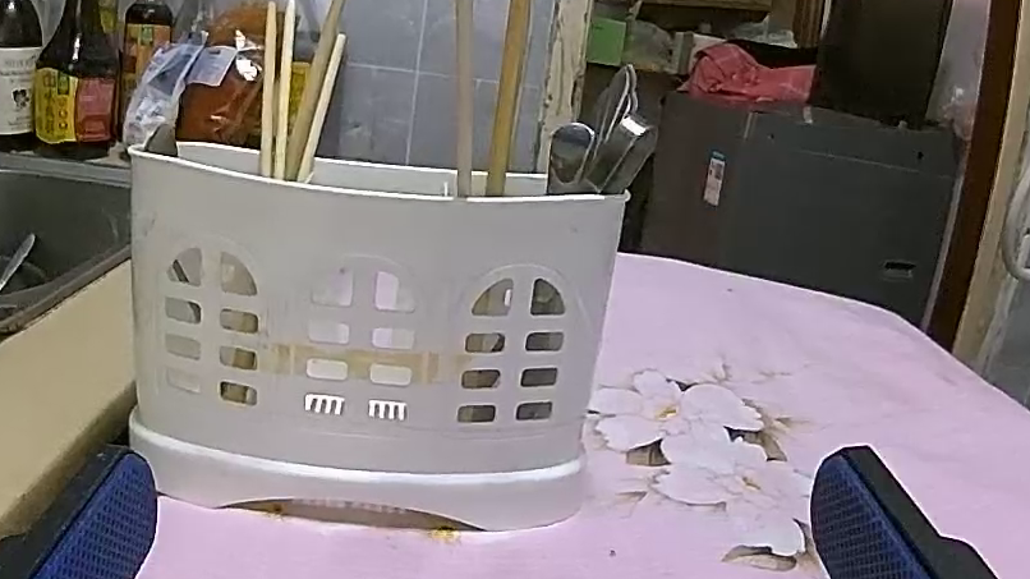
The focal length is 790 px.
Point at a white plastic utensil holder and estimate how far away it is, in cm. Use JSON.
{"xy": [361, 334], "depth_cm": 26.5}
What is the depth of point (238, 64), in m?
0.846
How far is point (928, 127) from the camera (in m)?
1.377
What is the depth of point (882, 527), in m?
0.083
